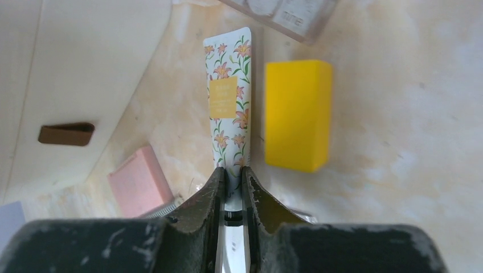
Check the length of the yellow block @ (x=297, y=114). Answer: 4.9 cm
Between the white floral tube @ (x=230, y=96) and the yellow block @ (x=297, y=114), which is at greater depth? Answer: the white floral tube
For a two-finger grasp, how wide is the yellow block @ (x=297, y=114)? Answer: 3.3 cm
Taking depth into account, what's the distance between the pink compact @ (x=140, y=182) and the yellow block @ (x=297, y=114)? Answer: 16.6 cm
